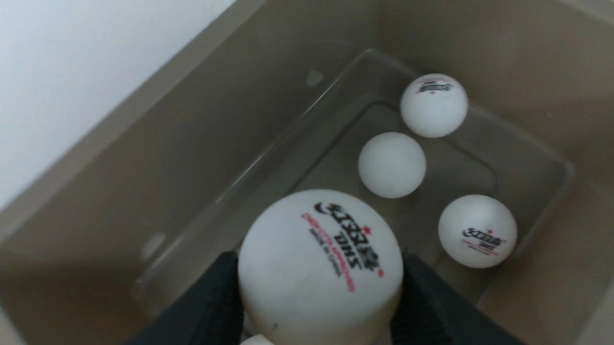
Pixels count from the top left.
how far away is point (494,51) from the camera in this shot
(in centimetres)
25.4 cm
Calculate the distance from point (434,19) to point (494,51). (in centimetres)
4.1 cm
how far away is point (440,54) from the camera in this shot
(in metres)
0.282 m
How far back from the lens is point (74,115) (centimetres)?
29.5 cm
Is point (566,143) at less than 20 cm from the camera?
nope
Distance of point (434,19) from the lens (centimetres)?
26.7 cm
